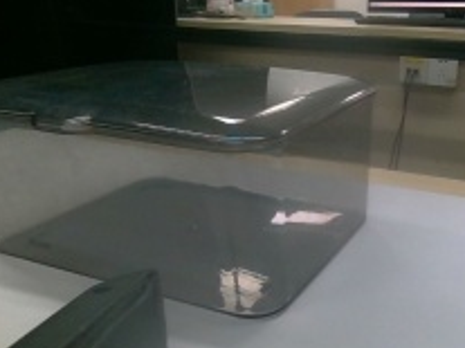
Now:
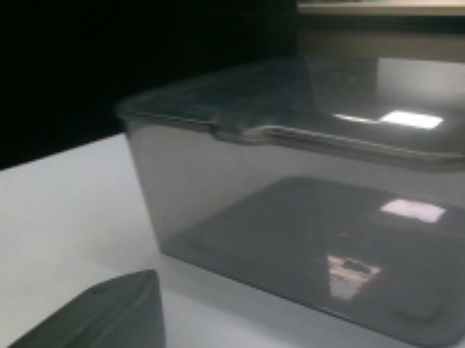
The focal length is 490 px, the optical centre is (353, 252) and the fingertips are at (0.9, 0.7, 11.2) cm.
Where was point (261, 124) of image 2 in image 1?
[80, 115]
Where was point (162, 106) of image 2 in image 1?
out of view
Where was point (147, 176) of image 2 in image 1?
out of view
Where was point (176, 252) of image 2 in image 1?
[14, 250]
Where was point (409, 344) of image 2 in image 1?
[232, 316]
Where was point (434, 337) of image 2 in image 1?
[256, 309]
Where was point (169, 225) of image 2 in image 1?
[7, 225]
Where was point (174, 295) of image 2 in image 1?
[9, 290]
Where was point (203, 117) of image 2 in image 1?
[23, 109]
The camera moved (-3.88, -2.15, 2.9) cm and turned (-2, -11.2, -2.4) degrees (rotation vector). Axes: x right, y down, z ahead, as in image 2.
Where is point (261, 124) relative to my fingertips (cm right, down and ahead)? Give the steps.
Same point in image 1: (80, 115)
Lens distortion: small
Corrected for the turn = (80, 115) rotated by (2, 11.2, 2.4) degrees = (198, 100)
Disparity in x = 198 - 261 = -63 px
Pixels from centre = 198 - 353 = -155 px
Depth = (focal length * move right - pixels from centre * move ahead) / disparity = (490 * (-3.88) - (-155) * 2.9) / (-63) = (-1901.2 - (-449.5)) / (-63) = -1451.7 / (-63) = 23.0 cm
Right of the camera = (x - centre x) * depth / focal length = (261 - 353) * 23.0 / 490 = -4.3 cm
Down from the camera = (y - centre y) * depth / focal length = (124 - 252) * 23.0 / 490 = -6.0 cm
From the fingertips = (right, down, depth) - fingertips = (-4.3, -6.0, 23.0) - (0.9, 0.7, 11.2) = (-5.2, -6.7, 11.8) cm
Between the fingers? no
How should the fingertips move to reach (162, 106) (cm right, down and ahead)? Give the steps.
Same point in image 1: out of view, so can't triangulate
Depth ≈ 27.3 cm
Right of the camera = (x - centre x) * depth / focal length = (162 - 353) * 27.3 / 490 = -10.6 cm
Down from the camera = (y - centre y) * depth / focal length = (106 - 252) * 27.3 / 490 = -8.1 cm
From the fingertips = (right, down, depth) - fingertips = (-10.6, -8.1, 27.3) - (0.9, 0.7, 11.2) = (-11.5, -8.8, 16.1) cm
Between the fingers? no
